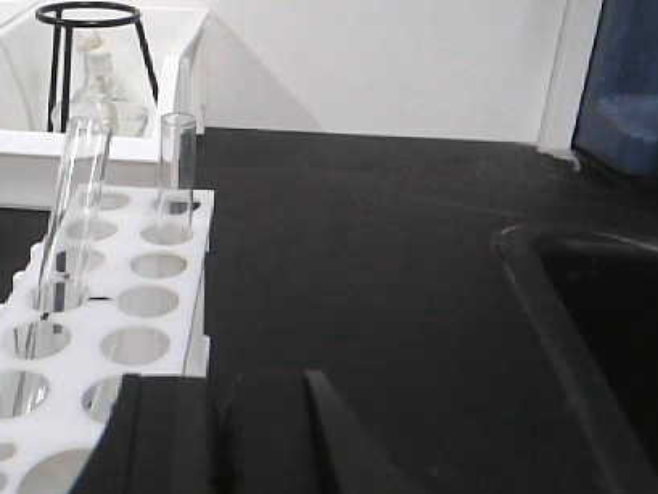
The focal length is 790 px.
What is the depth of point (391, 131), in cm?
75.6
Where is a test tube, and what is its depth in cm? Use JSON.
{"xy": [177, 155], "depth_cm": 32.8}
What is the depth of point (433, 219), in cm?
59.0
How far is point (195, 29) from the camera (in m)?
0.656
